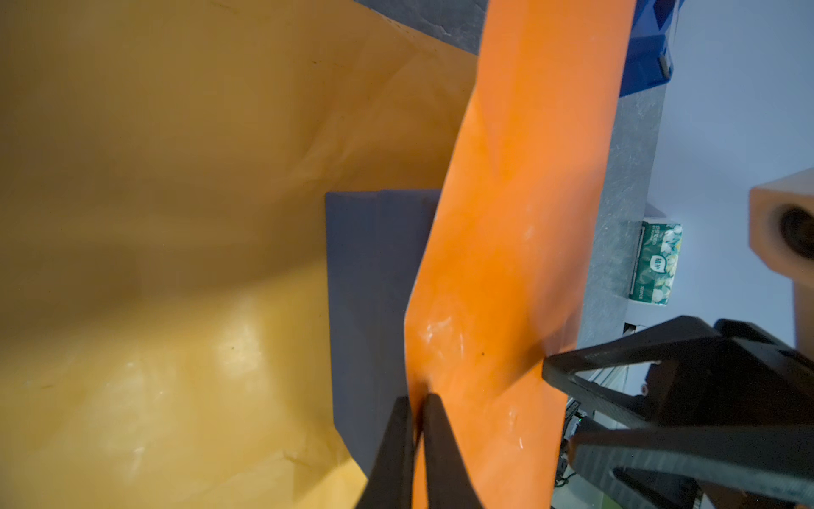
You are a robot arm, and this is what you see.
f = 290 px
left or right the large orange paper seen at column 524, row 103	right
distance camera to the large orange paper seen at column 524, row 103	80 mm
